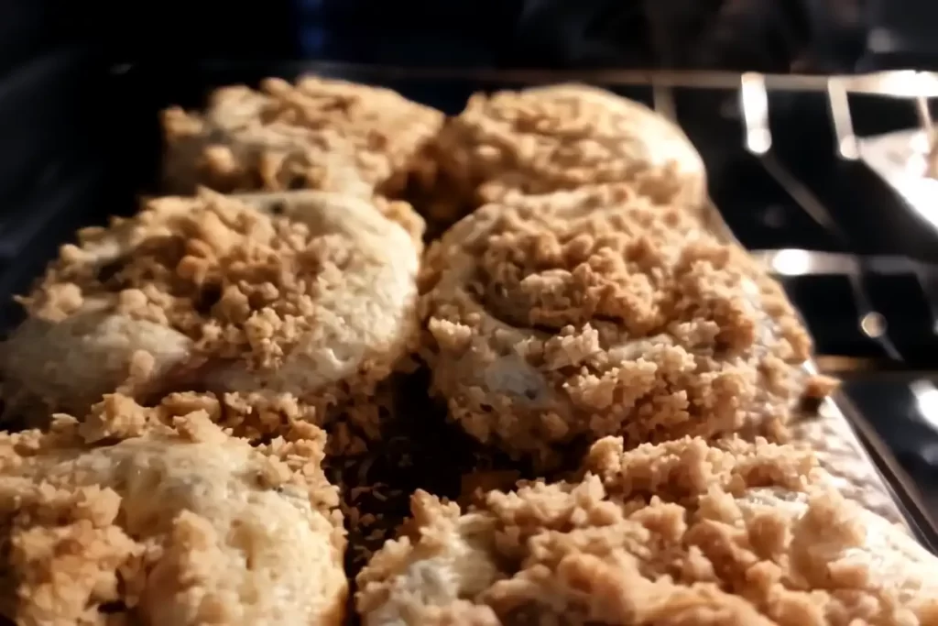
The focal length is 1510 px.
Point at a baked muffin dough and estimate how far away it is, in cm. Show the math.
Position in the image: (603, 325)
Edge pixels: (420, 303), (809, 354)
Size in pixels = √((809 - 420)² + (354 - 303)²) = 392 px
Physical size ≈ 8.3 cm
Distance = focal length × physical size / size in pixels = 1510 × 8.3 / 392 = 32.0 cm
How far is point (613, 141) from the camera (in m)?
0.37
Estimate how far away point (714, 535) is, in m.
0.27
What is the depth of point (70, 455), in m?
0.29
